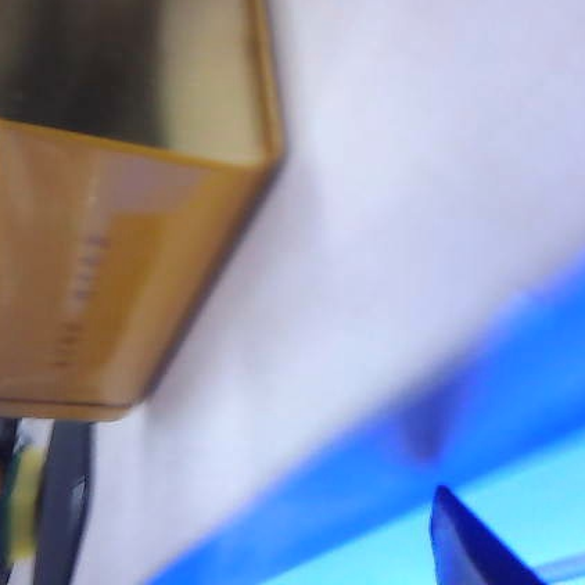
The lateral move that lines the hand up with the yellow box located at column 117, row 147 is 0.5 in left.
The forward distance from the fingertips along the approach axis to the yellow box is 1.6 in.
